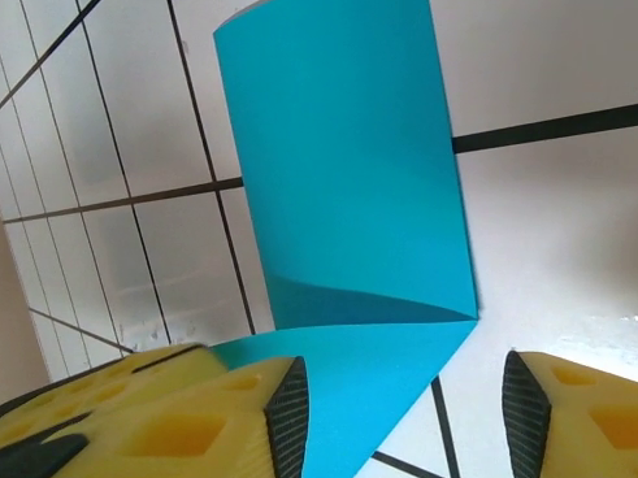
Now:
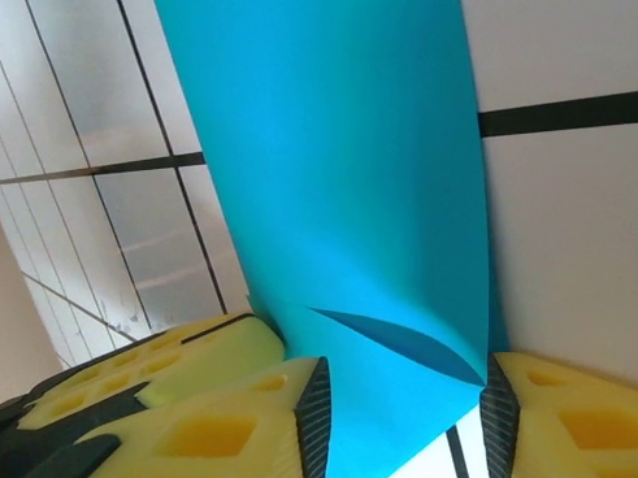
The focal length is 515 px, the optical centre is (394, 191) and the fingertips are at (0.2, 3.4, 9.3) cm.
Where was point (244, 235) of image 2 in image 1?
[271, 244]
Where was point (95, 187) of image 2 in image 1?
[133, 215]
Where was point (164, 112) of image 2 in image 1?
[212, 145]
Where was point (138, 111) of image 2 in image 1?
[187, 145]
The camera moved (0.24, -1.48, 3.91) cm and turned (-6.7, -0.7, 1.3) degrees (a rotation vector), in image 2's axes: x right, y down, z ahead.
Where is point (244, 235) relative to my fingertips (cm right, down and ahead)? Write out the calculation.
Same point in image 1: (271, 244)
Lens distortion: small
Without the rotation = (271, 244) rotated by (6.7, 0.7, -1.3) degrees = (279, 186)
Shift in y = 186 - 235 = -49 px
Pixels from centre = 186 - 191 = -5 px
Depth = (focal length * move down - pixels from centre * move ahead) / shift = (515 * (-1.48) - (-5) * 3.91) / (-49) = (-762.2 - (-19.55)) / (-49) = -742.65 / (-49) = 15.2 cm
Right of the camera = (x - centre x) * depth / focal length = (244 - 394) * 15.2 / 515 = -4.4 cm
Down from the camera = (y - centre y) * depth / focal length = (235 - 191) * 15.2 / 515 = 1.3 cm
From the fingertips = (right, down, depth) - fingertips = (-4.4, 1.3, 15.2) - (0.2, 3.4, 9.3) = (-4.6, -2.1, 5.9) cm
If I closed now, would that point be between the fingertips? no
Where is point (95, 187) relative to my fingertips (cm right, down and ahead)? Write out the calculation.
Same point in image 1: (133, 215)
Lens distortion: small
Without the rotation = (133, 215) rotated by (6.7, 0.7, -1.3) degrees = (141, 161)
Shift in x = 141 - 95 = 46 px
Pixels from centre = 141 - 394 = -253 px
Depth = (focal length * move right - pixels from centre * move ahead) / shift = (515 * 0.24 - (-253) * 3.91) / 46 = (123.6 - (-989.23)) / 46 = 1112.83 / 46 = 24.2 cm
Right of the camera = (x - centre x) * depth / focal length = (95 - 394) * 24.2 / 515 = -14.1 cm
Down from the camera = (y - centre y) * depth / focal length = (187 - 191) * 24.2 / 515 = -0.2 cm
From the fingertips = (right, down, depth) - fingertips = (-14.1, -0.2, 24.2) - (0.2, 3.4, 9.3) = (-14.3, -3.6, 14.9) cm
If I closed now, would that point be between the fingertips? no
